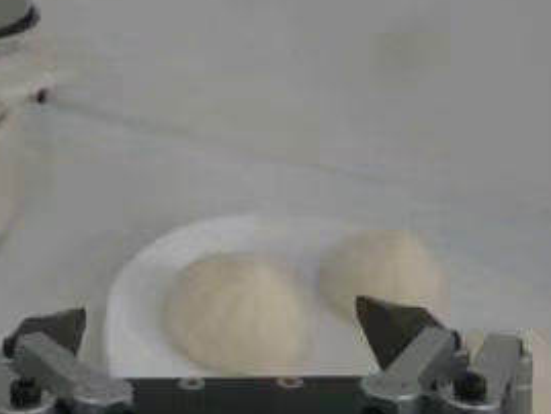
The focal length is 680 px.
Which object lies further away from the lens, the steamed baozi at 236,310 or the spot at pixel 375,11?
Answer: spot at pixel 375,11
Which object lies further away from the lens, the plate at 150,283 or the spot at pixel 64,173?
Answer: spot at pixel 64,173
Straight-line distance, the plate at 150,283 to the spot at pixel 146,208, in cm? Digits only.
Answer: 15.3
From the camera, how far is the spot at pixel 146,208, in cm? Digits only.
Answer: 54.2
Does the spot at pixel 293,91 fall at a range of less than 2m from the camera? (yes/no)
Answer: yes
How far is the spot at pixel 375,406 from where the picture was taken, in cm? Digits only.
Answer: 15.8
